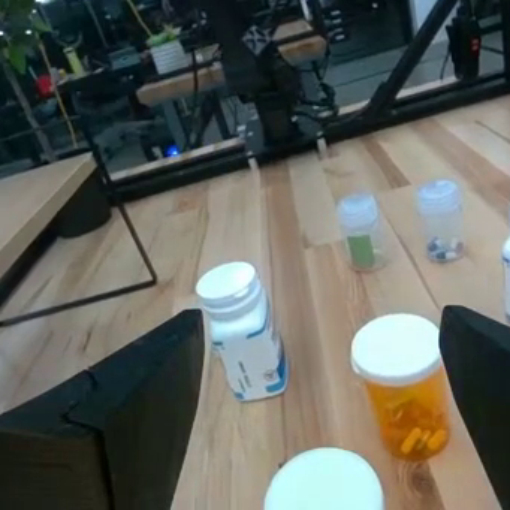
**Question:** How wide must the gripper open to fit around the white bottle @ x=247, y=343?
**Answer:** ~4.0 centimetres

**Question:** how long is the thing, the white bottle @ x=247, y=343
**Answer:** ~9.1 centimetres

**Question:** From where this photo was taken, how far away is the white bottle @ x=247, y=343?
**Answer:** ~29.6 centimetres

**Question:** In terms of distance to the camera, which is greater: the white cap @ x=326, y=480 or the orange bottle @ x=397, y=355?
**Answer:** the orange bottle

